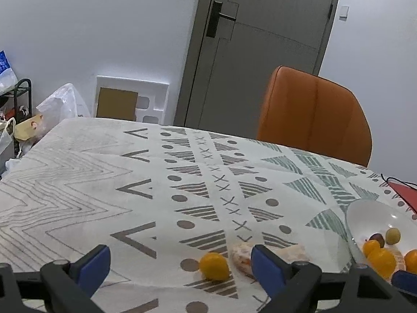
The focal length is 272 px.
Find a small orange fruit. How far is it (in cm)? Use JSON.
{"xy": [214, 266], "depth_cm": 22.6}
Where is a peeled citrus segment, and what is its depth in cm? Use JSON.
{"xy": [242, 257], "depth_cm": 24.6}
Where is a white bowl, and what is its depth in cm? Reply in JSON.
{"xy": [367, 213], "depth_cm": 33.1}
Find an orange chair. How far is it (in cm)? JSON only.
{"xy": [313, 113], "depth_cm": 78.4}
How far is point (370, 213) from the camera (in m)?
0.332
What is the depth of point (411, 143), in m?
0.833
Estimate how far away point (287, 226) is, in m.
0.313
